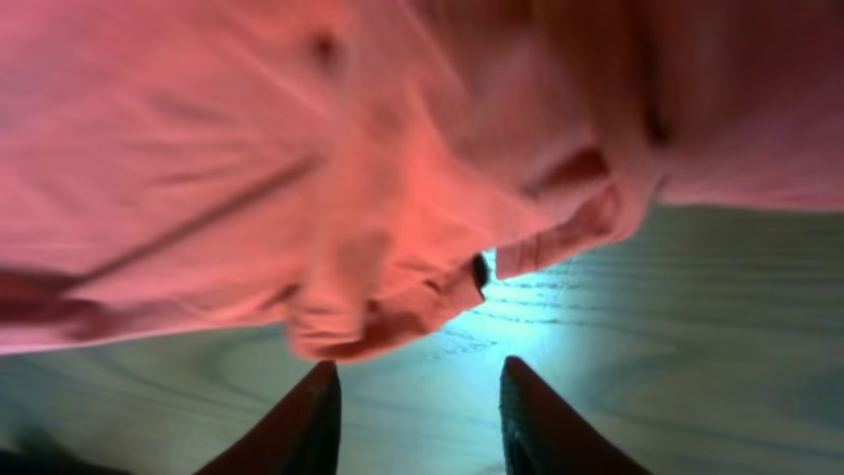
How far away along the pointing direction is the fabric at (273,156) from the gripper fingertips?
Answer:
11.1 cm from the fingertips.
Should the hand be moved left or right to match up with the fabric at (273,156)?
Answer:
Left, that's it.
